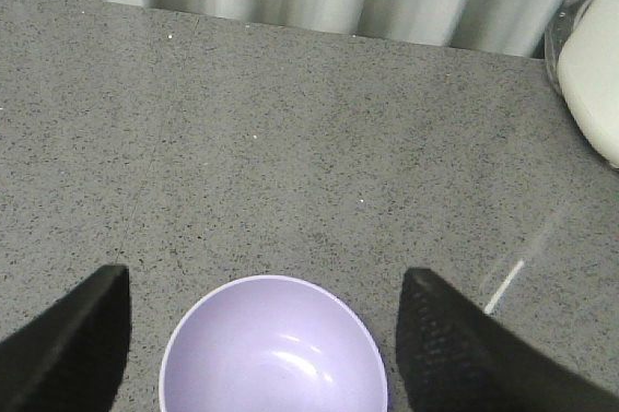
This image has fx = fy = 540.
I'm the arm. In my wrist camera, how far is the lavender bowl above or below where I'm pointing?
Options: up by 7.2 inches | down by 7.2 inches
down by 7.2 inches

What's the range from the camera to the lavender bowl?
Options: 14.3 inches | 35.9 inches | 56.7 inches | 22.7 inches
14.3 inches

